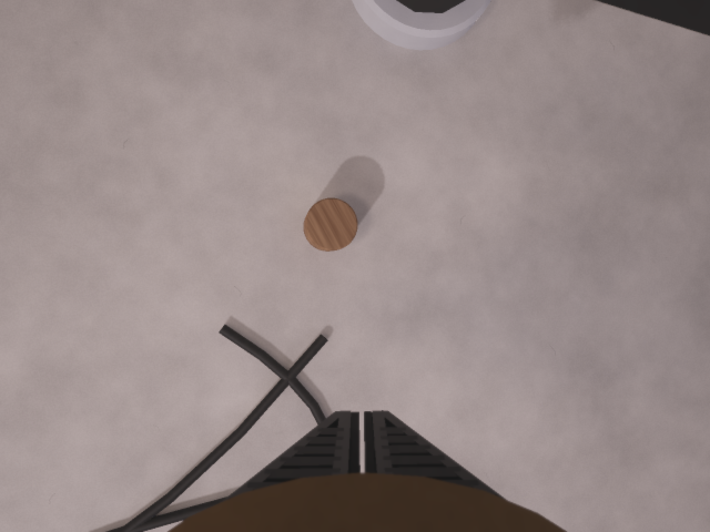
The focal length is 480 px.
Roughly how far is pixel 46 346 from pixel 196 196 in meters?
0.118

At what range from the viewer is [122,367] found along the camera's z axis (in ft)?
0.905

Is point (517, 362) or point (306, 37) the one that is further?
point (517, 362)

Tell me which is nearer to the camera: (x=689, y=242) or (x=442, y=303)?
(x=442, y=303)

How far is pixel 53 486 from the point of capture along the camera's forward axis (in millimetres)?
271

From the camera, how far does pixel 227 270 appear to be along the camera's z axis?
28.4 cm

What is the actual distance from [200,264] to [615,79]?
292 mm

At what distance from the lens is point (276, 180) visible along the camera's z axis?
28.7 cm

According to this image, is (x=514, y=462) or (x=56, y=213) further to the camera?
(x=514, y=462)

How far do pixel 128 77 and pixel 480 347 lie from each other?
26.5cm

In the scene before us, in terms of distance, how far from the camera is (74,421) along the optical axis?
0.272 m

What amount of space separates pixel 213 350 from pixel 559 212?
235mm

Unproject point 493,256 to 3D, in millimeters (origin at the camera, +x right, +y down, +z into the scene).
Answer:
(88, -6, 308)

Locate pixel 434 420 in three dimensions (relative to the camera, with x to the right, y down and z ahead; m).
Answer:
(0.050, 0.098, 0.304)

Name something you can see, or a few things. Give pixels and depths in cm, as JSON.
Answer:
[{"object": "cylinder", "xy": [331, 225], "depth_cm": 26.5}]

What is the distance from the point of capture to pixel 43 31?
26.7 centimetres

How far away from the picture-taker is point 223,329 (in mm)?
278

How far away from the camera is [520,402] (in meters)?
0.312
